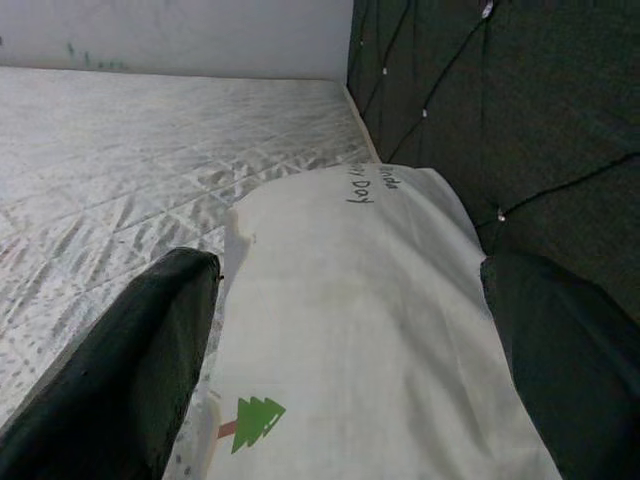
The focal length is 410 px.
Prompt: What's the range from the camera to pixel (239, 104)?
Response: roughly 43.9 inches

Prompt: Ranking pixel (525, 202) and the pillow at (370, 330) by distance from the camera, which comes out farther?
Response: pixel (525, 202)

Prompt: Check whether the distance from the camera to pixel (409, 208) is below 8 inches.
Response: no

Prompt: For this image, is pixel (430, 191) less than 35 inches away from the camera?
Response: yes

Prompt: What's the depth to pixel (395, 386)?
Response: roughly 11.6 inches

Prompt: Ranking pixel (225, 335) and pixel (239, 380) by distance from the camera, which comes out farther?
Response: pixel (225, 335)

